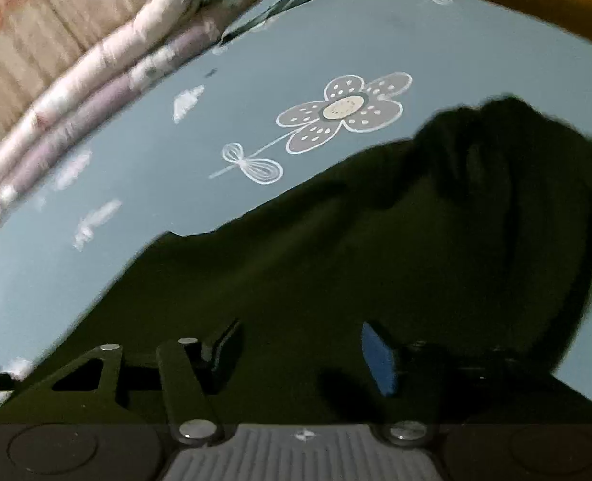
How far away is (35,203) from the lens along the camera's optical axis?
3.008 ft

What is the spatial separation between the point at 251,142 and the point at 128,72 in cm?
74.6

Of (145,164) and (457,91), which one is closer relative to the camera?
(457,91)

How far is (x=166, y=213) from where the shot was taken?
405 mm

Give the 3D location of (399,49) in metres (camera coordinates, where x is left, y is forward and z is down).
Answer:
(-0.129, 0.391, -0.242)

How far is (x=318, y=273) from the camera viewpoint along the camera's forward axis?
212 millimetres

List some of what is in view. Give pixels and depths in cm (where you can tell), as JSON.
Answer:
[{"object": "garment", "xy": [365, 260]}, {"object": "bed sheet", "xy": [485, 44], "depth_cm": 31.7}]

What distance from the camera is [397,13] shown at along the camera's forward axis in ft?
1.54

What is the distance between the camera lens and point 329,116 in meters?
0.37

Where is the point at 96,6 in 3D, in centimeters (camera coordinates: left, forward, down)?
(115.7, 148.5, -134.4)

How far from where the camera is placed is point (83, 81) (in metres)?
0.85

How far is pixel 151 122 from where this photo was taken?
2.218 feet

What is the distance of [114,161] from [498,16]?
2.366 feet

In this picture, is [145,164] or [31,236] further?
[31,236]

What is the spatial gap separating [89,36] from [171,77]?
1338mm

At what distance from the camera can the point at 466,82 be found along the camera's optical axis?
0.962ft

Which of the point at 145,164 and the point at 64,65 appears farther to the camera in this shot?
the point at 64,65

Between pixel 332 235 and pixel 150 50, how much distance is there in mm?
957
